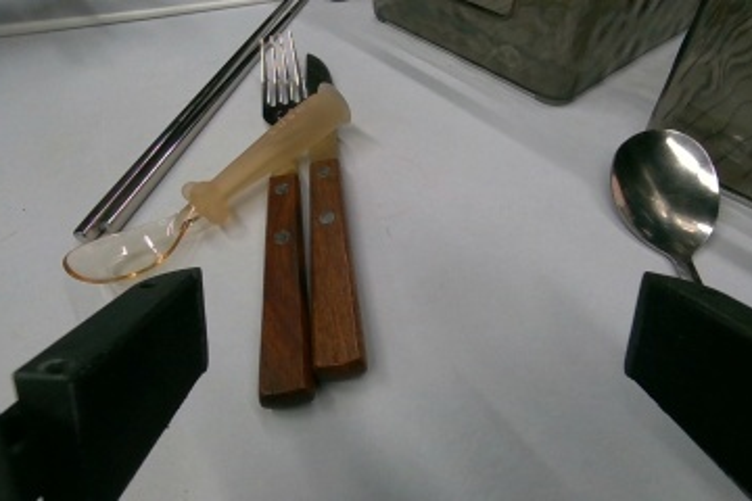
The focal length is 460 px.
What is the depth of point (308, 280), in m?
0.161
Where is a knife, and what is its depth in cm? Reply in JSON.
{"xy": [337, 330], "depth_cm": 13.9}
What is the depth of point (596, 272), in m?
0.155
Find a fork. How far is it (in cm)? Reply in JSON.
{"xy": [287, 385], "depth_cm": 13.1}
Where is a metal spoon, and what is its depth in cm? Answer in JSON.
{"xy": [663, 180], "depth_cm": 16.2}
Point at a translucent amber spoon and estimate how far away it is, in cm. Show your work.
Position in the image: (128, 253)
Edges: (82, 279), (347, 106)
Size in the image = √((347 − 82)² + (279 − 106)²) = 316 px
Physical size ≈ 12.5 cm
Depth = focal length × physical size / size in the image = 460 × 12.5 / 316 = 18.2 cm
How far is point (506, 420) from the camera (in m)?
0.128
